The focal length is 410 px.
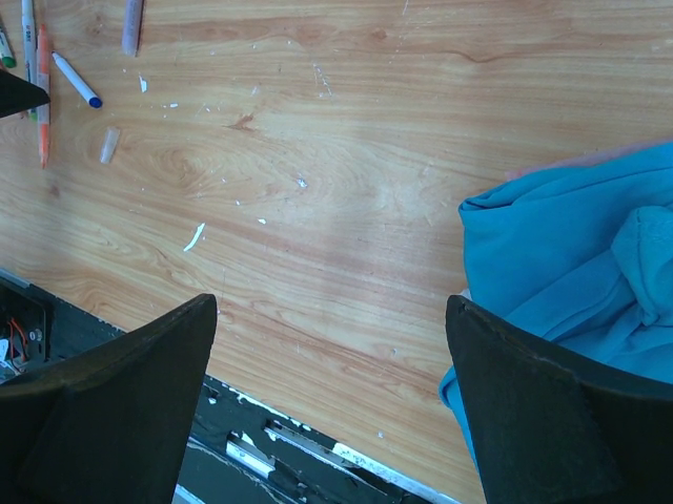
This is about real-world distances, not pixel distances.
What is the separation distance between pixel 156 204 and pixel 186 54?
12.3 cm

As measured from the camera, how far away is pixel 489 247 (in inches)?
7.35

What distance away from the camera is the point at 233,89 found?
29.1cm

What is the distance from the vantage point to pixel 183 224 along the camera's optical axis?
332 mm

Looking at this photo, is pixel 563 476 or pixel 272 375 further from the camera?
pixel 272 375

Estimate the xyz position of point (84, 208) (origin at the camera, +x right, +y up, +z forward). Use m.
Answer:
(-0.245, 0.040, 0.400)

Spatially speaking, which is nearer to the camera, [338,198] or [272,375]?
[338,198]

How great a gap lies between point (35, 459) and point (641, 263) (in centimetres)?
18.7

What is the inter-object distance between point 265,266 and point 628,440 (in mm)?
255

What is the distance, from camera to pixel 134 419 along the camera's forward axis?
0.090 meters

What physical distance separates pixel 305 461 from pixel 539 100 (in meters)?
0.276

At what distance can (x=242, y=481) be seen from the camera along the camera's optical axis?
0.330m

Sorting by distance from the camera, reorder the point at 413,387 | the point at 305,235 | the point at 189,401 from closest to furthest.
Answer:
the point at 189,401
the point at 413,387
the point at 305,235

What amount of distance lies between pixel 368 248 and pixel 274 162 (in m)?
0.090

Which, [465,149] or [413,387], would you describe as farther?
[413,387]

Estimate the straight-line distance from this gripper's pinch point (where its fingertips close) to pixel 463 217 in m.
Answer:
0.085

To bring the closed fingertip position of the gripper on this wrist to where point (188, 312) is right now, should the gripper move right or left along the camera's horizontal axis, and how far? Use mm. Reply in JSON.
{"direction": "left", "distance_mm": 38}

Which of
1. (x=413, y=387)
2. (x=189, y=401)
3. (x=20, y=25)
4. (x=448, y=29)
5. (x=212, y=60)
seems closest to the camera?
(x=189, y=401)

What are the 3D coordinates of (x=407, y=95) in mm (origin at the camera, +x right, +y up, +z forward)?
(42, 87, 231)

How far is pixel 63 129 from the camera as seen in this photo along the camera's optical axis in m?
0.403

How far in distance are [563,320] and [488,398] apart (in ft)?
0.265

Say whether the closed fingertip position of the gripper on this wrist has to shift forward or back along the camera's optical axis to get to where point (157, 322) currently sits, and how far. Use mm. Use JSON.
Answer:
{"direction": "back", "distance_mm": 35}

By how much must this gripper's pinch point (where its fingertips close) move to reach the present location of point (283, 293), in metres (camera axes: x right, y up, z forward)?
(-0.029, -0.012, 0.140)

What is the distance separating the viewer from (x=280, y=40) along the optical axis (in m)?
0.268

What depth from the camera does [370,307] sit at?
0.257 m

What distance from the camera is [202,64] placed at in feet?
0.996

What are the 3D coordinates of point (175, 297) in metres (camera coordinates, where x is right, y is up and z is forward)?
(-0.135, -0.041, 0.347)
